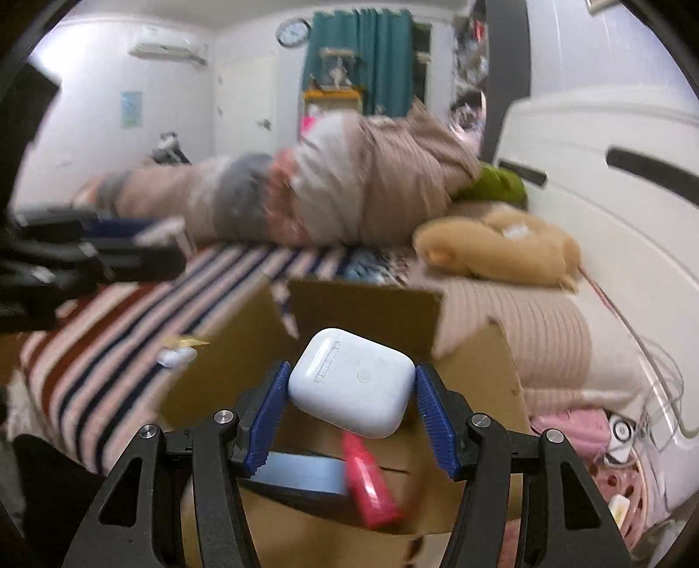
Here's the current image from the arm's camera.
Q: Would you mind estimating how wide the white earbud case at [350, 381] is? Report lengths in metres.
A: Close to 0.049 m.
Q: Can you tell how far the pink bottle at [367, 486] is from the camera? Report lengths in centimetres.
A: Approximately 19.3 cm.
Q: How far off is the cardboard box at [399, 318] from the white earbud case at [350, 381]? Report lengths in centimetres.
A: 11.4 cm or so.
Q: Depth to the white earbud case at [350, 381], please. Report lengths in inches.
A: Somewhere near 4.2 in.
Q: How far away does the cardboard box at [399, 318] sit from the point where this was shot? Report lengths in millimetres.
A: I'd estimate 211 mm.
